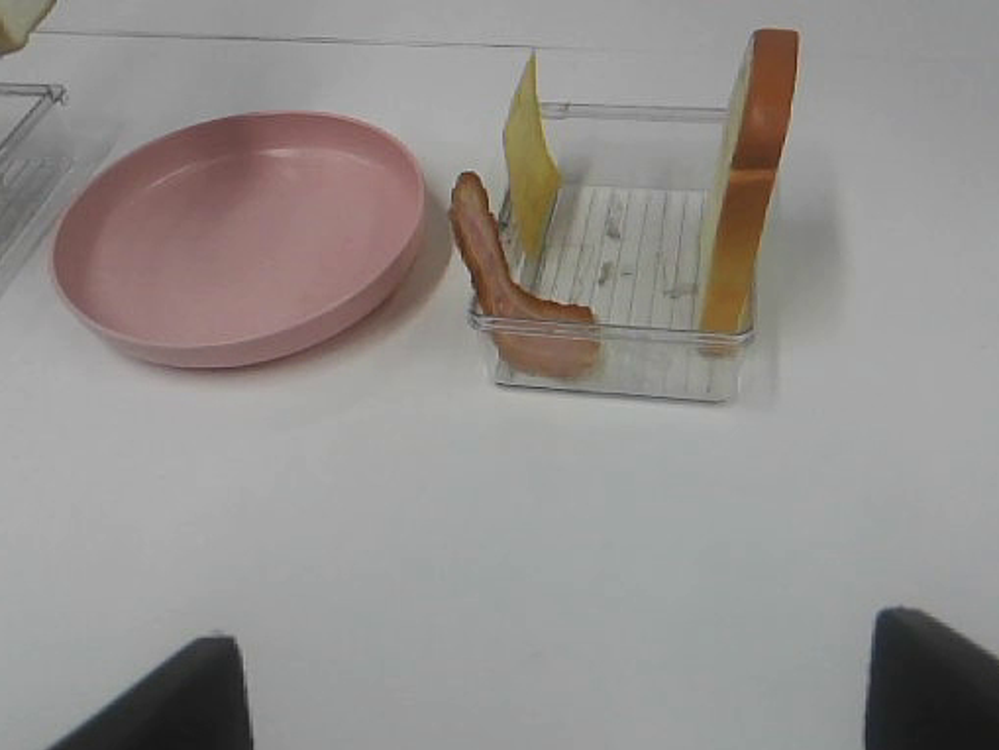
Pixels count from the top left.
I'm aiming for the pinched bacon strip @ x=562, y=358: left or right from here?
right
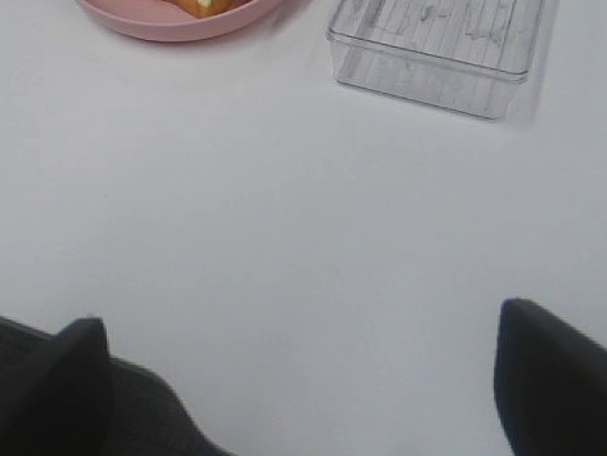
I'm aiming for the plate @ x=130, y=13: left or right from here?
left
